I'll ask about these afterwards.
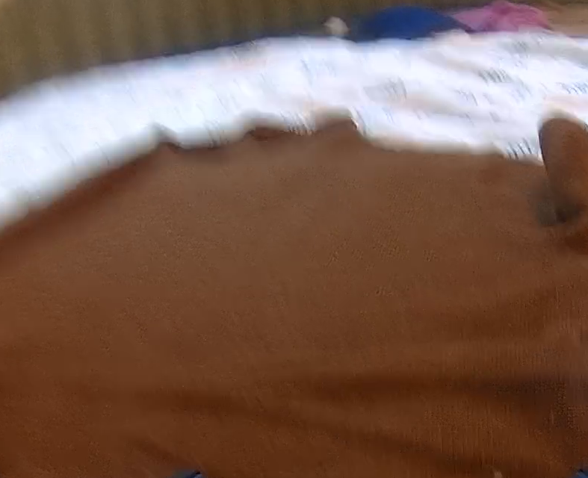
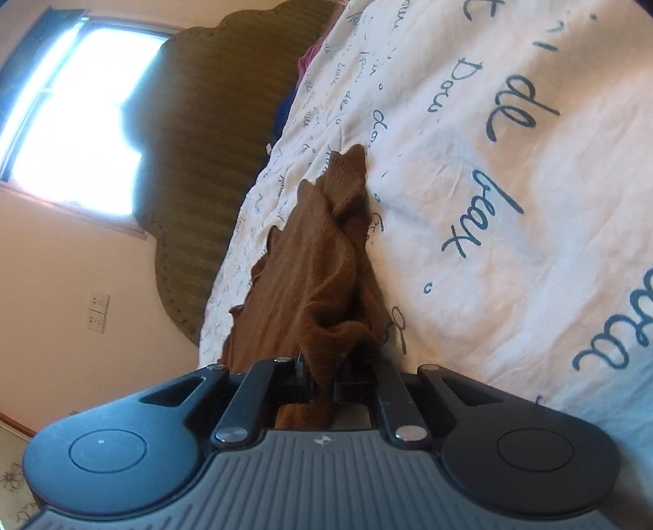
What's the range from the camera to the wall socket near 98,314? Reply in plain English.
The camera sees the wall socket near 98,314 at a depth of 103.8 centimeters.
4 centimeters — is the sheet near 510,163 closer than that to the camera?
No.
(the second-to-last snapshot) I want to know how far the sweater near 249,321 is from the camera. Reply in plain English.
The estimated depth of the sweater near 249,321 from the camera is 19.3 centimeters.
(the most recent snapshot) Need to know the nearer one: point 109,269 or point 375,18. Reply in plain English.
Checking point 109,269 against point 375,18, the one with less depth is point 375,18.
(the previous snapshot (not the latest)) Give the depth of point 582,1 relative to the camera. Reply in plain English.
Point 582,1 has a depth from the camera of 188.9 centimeters.
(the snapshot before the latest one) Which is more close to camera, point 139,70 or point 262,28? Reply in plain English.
Between point 262,28 and point 139,70, the nearer to the camera turns out to be point 139,70.
